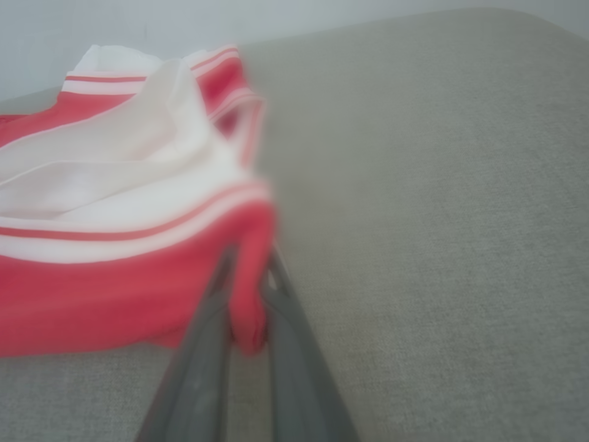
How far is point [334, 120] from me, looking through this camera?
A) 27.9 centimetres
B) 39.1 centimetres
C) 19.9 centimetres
C
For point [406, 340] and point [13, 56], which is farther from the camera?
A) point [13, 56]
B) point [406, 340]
A
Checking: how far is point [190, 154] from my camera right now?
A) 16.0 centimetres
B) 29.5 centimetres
A
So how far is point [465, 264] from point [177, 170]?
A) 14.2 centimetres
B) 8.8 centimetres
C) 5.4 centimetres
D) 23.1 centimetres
A
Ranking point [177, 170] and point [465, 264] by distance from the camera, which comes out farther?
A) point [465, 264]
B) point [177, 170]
B
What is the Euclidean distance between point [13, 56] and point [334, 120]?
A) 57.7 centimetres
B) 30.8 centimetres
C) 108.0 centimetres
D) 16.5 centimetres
A
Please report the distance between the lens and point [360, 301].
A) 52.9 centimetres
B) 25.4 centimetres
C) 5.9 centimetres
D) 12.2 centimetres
D
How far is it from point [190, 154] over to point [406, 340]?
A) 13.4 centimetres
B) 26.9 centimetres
A
